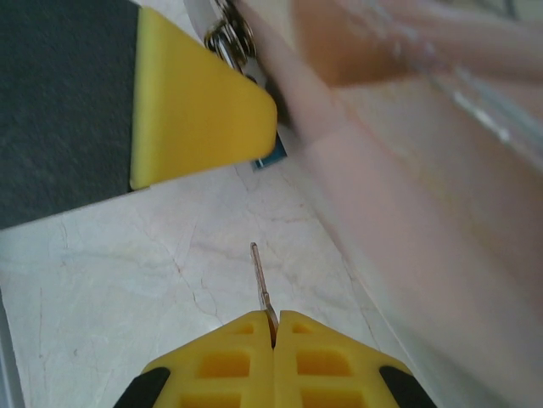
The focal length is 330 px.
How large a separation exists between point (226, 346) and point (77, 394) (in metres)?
0.207

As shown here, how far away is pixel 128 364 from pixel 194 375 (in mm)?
174

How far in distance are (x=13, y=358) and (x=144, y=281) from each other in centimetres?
13.5

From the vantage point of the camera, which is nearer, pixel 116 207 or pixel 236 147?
pixel 236 147

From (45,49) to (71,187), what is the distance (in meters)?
0.025

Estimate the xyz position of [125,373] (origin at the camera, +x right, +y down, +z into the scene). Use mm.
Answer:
(-89, 105, 206)

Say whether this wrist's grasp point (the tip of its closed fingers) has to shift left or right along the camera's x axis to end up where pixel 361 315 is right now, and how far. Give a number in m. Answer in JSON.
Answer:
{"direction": "right", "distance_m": 0.043}

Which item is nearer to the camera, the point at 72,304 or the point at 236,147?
the point at 236,147

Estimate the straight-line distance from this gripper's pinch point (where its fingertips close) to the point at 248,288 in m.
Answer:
0.097

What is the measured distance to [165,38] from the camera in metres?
0.065

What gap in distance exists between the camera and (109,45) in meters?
0.063

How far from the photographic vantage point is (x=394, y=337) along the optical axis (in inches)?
5.86

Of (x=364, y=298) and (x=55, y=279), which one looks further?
(x=55, y=279)

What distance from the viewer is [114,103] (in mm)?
65

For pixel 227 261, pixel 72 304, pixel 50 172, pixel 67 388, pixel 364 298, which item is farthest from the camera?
pixel 72 304

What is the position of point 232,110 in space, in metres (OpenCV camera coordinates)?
(-0.008, -0.023, 0.081)

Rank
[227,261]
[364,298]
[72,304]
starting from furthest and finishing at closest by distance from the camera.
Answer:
[72,304], [227,261], [364,298]

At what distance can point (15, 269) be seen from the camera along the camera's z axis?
0.963 feet

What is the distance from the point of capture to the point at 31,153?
6.3 cm

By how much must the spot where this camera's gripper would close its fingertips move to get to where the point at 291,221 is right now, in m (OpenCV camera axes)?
(0.012, -0.026, 0.097)

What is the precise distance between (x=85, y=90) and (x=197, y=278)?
0.158m

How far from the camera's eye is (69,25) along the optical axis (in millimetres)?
61

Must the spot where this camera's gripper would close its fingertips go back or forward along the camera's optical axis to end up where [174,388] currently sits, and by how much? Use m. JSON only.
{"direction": "back", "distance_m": 0.035}

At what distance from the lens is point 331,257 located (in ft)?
0.568

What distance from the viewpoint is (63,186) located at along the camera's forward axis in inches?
2.56

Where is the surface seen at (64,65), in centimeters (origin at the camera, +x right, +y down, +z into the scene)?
(-3.8, -2.6, 6.2)

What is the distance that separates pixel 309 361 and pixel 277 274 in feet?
0.365
